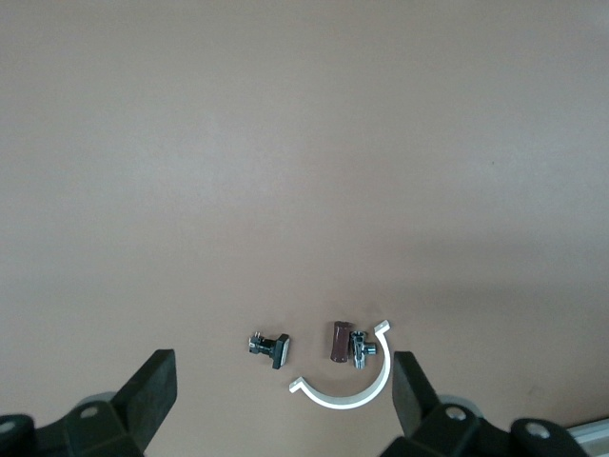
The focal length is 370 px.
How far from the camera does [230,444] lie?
0.65m

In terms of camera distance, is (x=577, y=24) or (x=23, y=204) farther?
(x=23, y=204)

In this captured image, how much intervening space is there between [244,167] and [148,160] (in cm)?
16.0

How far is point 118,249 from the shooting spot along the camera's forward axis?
2.061ft

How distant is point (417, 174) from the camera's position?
1.930 ft

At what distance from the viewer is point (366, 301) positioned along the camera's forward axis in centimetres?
61.2

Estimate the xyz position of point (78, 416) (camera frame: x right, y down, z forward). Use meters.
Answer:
(-0.071, 0.057, 0.114)

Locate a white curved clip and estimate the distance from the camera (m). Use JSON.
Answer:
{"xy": [347, 402], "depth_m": 0.615}

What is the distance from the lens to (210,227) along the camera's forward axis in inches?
24.24

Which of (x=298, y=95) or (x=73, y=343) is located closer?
(x=298, y=95)

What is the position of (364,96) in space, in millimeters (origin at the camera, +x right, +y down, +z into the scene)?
(91, -215, 581)

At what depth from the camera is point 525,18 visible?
0.56 metres

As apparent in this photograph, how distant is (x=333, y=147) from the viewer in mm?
592

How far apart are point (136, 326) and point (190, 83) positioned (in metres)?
0.42

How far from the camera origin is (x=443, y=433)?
9.6 centimetres

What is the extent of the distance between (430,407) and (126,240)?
62.0 cm

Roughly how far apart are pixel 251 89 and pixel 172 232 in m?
0.27
